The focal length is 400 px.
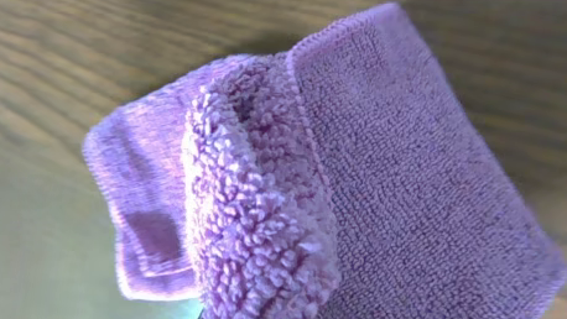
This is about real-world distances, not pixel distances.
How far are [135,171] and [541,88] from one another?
0.592ft

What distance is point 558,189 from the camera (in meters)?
0.157

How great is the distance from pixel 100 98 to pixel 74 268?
10.6 centimetres

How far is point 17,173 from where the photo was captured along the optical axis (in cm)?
24.7

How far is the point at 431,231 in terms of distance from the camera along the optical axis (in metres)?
0.132

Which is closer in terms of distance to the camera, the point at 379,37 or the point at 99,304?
the point at 379,37

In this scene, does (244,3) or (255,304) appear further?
(244,3)

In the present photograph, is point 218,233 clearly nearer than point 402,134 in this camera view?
Yes

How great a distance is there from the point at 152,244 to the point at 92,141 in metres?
0.063

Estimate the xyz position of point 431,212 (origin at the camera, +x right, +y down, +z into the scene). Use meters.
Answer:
(0.047, 0.017, 0.134)

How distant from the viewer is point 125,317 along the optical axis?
22.3 cm

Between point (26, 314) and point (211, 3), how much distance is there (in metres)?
0.232

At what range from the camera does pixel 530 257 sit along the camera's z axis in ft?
0.445

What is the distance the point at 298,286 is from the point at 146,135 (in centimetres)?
14.6

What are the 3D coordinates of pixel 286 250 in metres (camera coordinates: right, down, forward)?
(0.000, 0.018, 0.080)

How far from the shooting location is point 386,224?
5.12 inches

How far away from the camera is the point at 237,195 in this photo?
0.287 ft

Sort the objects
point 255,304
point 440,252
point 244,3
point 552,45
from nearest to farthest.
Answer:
point 255,304 → point 440,252 → point 552,45 → point 244,3

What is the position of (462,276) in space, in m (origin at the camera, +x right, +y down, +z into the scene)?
(0.055, 0.036, 0.130)

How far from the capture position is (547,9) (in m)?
0.156

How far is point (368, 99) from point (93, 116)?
0.165 m

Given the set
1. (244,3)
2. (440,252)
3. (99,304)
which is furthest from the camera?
(99,304)

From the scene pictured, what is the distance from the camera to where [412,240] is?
0.131 meters
